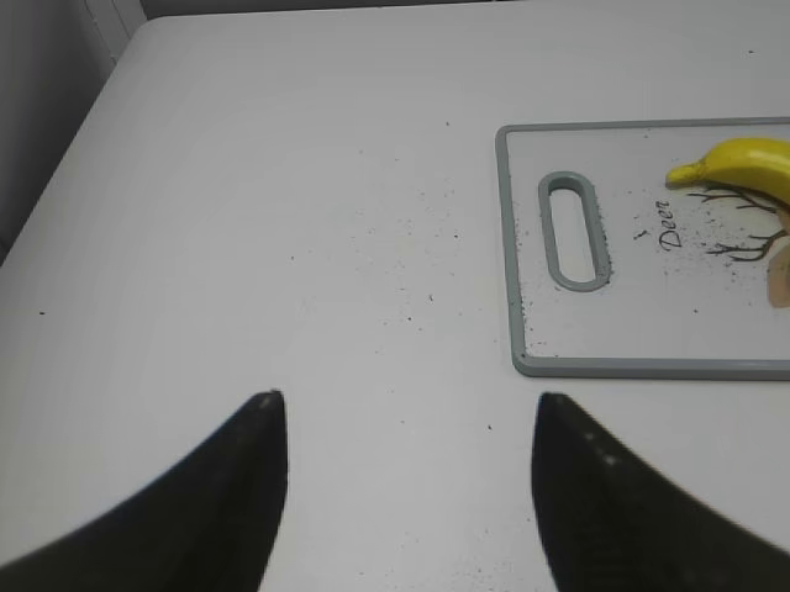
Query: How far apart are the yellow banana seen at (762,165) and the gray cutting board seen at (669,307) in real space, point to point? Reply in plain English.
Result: 126 mm or so.
